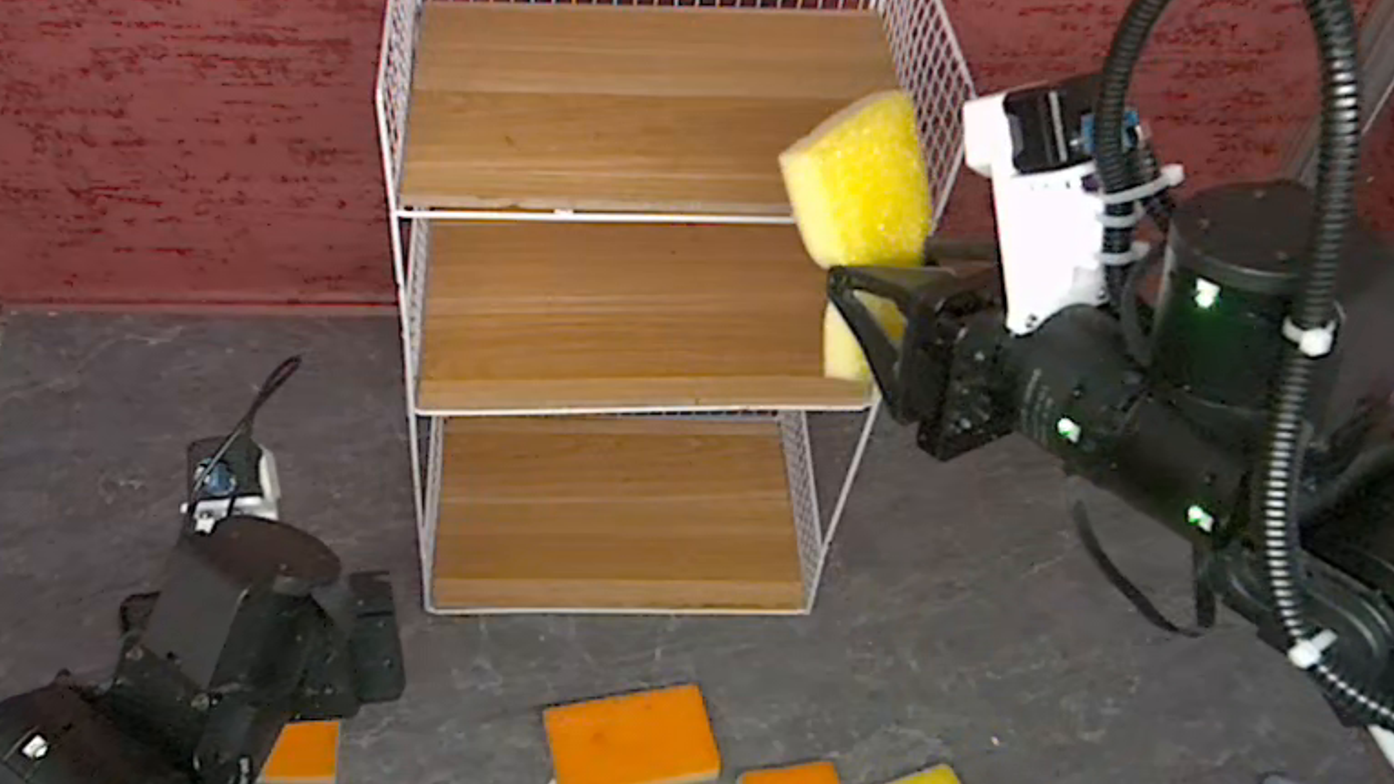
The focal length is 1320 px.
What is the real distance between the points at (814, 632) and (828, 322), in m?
0.481
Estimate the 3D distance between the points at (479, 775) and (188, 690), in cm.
46.0
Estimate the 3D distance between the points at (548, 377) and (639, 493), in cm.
25.0
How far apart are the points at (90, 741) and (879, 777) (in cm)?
62.3
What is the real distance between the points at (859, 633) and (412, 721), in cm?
35.4
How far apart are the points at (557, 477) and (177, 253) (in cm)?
43.8
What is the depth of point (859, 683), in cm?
99.9
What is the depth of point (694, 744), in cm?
94.6
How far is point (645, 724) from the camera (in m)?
0.953
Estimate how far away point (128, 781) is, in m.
0.489
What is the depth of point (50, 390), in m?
1.194
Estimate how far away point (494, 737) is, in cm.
97.5
